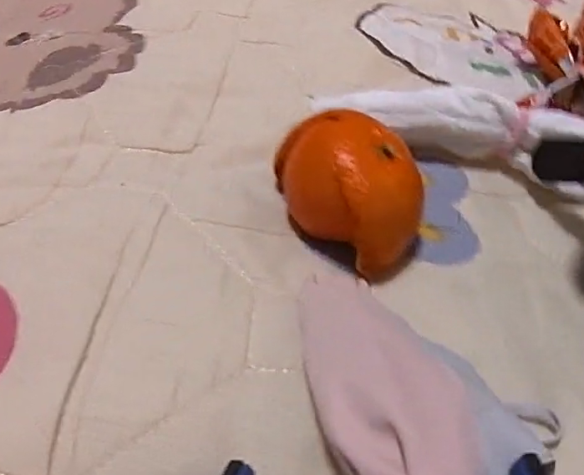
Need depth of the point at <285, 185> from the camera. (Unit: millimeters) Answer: 174
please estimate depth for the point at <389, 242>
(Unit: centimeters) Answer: 15.8
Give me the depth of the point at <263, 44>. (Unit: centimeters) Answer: 26.4
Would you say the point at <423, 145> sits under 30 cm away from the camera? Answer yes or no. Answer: Yes.
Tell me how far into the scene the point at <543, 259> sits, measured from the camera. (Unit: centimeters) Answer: 17.8
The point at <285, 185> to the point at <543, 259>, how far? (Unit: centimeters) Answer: 10.0
